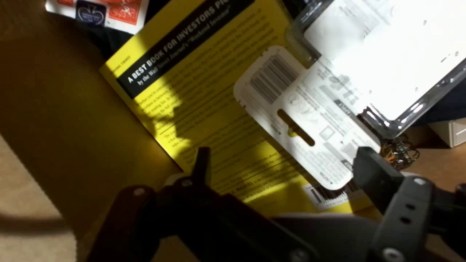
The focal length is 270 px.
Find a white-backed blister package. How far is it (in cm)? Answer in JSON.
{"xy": [277, 86], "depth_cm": 18.9}
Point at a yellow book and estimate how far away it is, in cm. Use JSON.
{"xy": [173, 71], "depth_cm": 19.8}
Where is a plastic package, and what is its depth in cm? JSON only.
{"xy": [387, 44], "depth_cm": 17.2}
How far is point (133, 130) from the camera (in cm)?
20.5
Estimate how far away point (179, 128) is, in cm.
21.6
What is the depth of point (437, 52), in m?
0.168
